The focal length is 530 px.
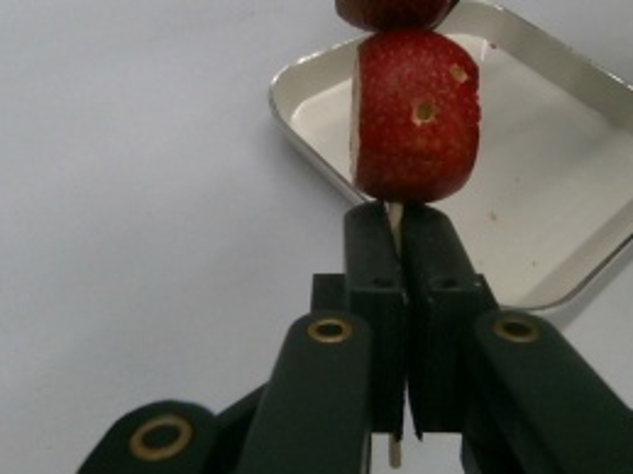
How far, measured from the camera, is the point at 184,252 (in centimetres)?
19.7

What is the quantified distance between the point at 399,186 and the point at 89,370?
12.5 cm

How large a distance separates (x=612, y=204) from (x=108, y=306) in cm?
20.3

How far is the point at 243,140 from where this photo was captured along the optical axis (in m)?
0.23

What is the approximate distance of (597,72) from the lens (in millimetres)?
248

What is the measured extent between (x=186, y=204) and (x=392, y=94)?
0.14 m

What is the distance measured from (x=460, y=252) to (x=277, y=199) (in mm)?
134

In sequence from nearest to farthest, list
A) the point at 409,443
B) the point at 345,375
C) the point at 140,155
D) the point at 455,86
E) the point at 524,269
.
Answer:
1. the point at 345,375
2. the point at 455,86
3. the point at 409,443
4. the point at 524,269
5. the point at 140,155

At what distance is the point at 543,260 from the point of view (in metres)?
0.20

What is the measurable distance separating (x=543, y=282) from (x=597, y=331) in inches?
0.97

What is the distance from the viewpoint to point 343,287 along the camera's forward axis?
0.09 meters

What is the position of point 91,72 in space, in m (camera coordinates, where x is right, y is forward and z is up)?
(-0.107, 0.253, 0.079)

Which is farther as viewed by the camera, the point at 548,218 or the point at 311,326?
the point at 548,218

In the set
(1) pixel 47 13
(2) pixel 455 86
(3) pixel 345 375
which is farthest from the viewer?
(1) pixel 47 13

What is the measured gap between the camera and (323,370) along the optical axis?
2.55 inches

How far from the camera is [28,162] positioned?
0.716 feet

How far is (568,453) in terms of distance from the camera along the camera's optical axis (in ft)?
0.17

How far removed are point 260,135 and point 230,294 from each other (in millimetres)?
79

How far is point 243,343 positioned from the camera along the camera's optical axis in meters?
0.18

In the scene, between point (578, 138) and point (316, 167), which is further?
point (578, 138)

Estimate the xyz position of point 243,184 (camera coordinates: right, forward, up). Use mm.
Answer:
(-30, 217, 22)

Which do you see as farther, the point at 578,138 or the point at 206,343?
the point at 578,138

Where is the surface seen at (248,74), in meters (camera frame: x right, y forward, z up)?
(-0.033, 0.257, 0.079)
